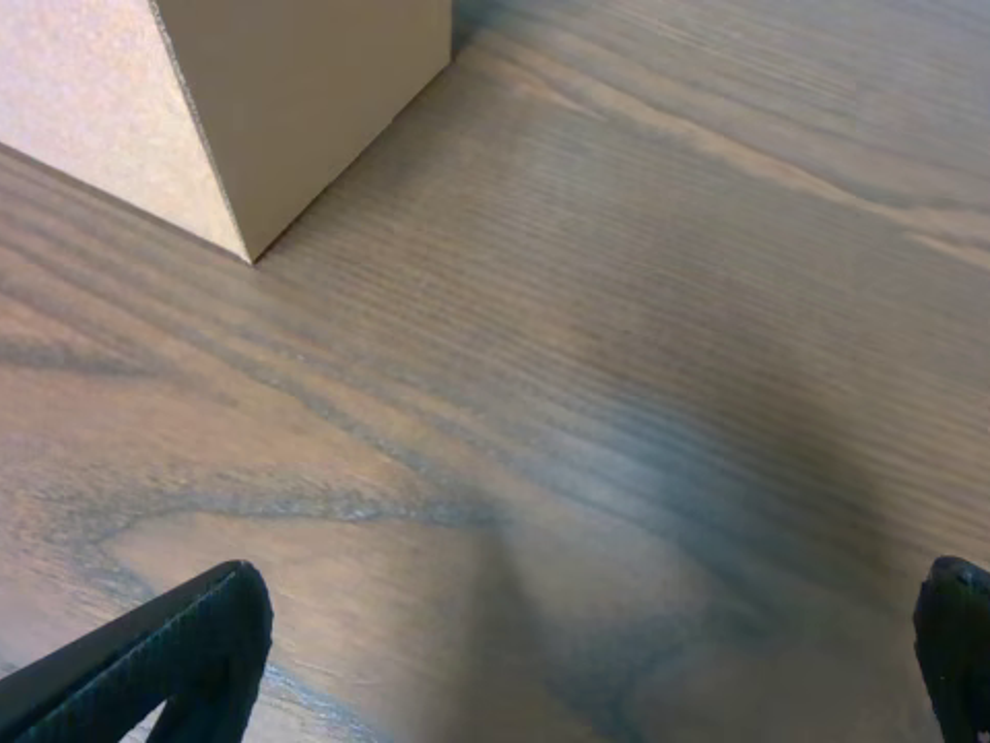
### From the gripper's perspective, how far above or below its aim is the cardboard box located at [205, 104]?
up: 6 cm

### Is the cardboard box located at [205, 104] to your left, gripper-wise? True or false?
true

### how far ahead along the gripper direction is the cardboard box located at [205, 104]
11 cm

